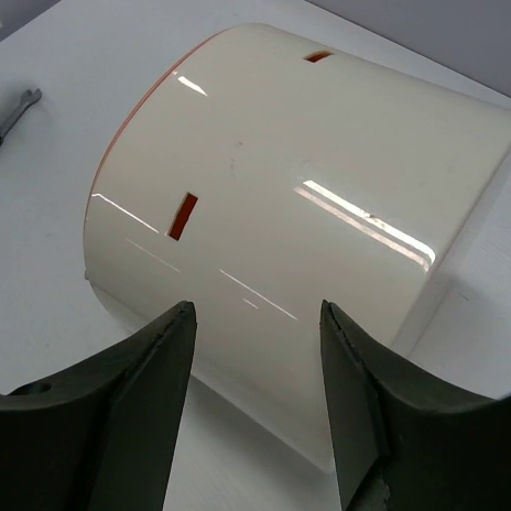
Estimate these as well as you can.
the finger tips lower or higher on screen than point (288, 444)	higher
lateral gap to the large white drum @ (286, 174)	11 mm right
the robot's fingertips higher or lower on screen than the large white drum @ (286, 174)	lower
